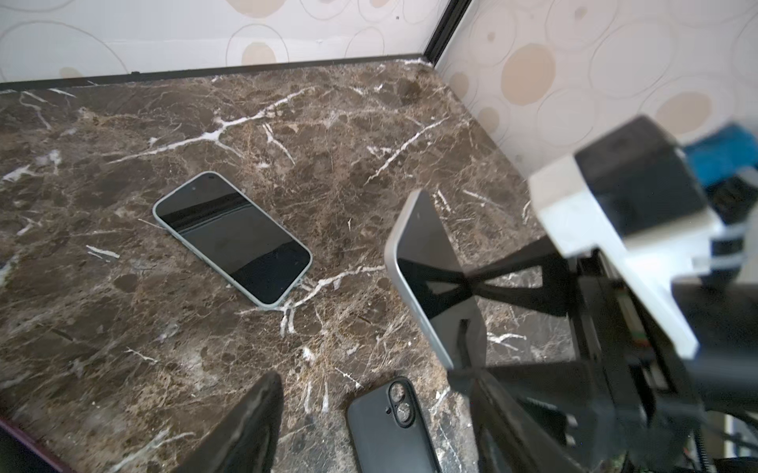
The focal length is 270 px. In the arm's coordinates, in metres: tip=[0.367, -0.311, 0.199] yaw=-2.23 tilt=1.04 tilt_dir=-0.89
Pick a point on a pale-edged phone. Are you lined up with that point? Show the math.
Pale-edged phone: pixel (211, 217)
Spot straight below the gripper: (298, 399)
Offset right in the picture ≈ -0.110 m
Offset up in the picture ≈ 0.152 m
Picture right, in the arm's axes = (cos(yaw), sin(yaw)) = (cos(-2.23), sin(-2.23)) = (-0.612, -0.790)
Picture up, in the arm's axes = (-sin(yaw), cos(yaw)) = (0.790, -0.612)
Move = offset right * picture right + offset up * picture up = -0.110 * (-0.612, -0.790) + 0.152 * (0.790, -0.612) = (0.187, -0.006) m
Target = tip + move = (0.367, -0.311) + (0.187, -0.006) = (0.554, -0.317) m
Length of the move = sqrt(0.187^2 + (-0.006)^2) = 0.187 m
Lined up (within 0.02 m)? 0.187 >= 0.02, so no
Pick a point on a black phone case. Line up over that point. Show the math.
Black phone case: pixel (393, 449)
Spot straight below the gripper: (298, 399)
Offset right in the picture ≈ 0.093 m
Offset up in the picture ≈ -0.040 m
Picture right, in the arm's axes = (cos(yaw), sin(yaw)) = (cos(-2.23), sin(-2.23)) = (-0.612, -0.790)
Picture up, in the arm's axes = (-sin(yaw), cos(yaw)) = (0.790, -0.612)
Move = offset right * picture right + offset up * picture up = 0.093 * (-0.612, -0.790) + (-0.040) * (0.790, -0.612) = (-0.089, -0.049) m
Target = tip + move = (0.367, -0.311) + (-0.089, -0.049) = (0.278, -0.360) m
Length of the move = sqrt((-0.089)^2 + (-0.049)^2) = 0.102 m
Lined up to begin with (within 0.02 m)? 0.102 >= 0.02, so no
